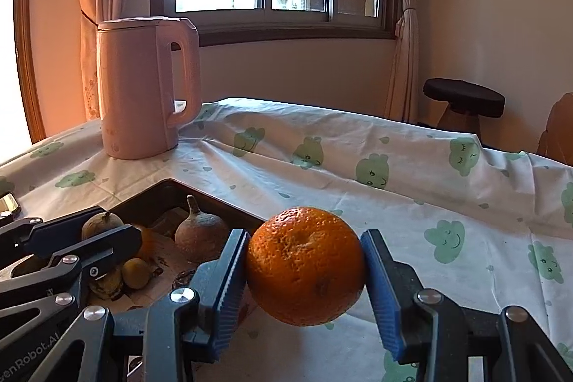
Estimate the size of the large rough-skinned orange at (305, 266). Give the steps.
Physical size ≈ 4.1 cm
Opposite edges: (246, 266), (365, 266)
Apparent size = 365 − 246 = 119 px
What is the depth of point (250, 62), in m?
1.39
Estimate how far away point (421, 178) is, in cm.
35.8
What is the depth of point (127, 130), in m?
0.41
